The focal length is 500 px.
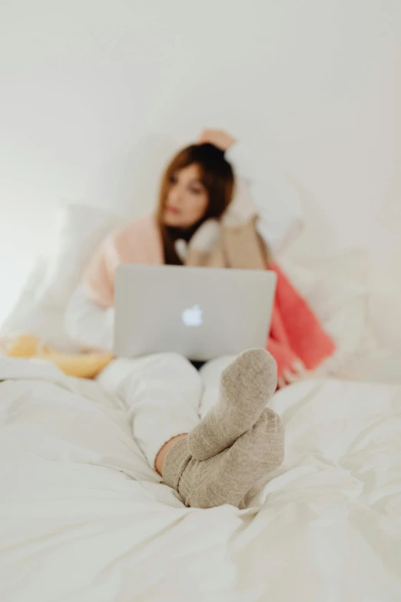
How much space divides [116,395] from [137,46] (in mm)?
1626

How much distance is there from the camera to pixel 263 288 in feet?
4.32

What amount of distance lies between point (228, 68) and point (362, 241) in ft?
3.29

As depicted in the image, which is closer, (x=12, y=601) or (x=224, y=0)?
(x=12, y=601)

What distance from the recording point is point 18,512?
0.58 metres

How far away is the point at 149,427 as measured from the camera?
92 cm

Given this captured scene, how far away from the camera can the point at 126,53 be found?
214 cm

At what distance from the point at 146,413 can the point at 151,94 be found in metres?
1.68

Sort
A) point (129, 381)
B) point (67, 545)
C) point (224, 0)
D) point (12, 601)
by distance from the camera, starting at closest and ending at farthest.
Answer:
point (12, 601) < point (67, 545) < point (129, 381) < point (224, 0)

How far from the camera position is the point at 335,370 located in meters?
1.72

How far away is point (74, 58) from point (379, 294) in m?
1.73

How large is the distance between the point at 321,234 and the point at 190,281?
130 centimetres

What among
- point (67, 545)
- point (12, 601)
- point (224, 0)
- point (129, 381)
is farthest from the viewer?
point (224, 0)

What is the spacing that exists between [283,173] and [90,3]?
3.53ft

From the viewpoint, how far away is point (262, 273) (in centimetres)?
130

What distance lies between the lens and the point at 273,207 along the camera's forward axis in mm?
1978

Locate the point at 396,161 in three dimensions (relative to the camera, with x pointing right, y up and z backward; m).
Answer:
(0.91, 0.64, -2.31)

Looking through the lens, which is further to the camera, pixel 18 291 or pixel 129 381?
pixel 18 291

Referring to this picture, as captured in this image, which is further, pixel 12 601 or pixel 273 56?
pixel 273 56

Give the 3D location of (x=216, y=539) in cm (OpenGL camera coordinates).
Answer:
(2, -28, -58)

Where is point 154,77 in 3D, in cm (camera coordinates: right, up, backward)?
(-20, 98, -219)

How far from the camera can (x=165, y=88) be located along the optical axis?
7.27 ft

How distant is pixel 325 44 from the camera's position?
221 centimetres
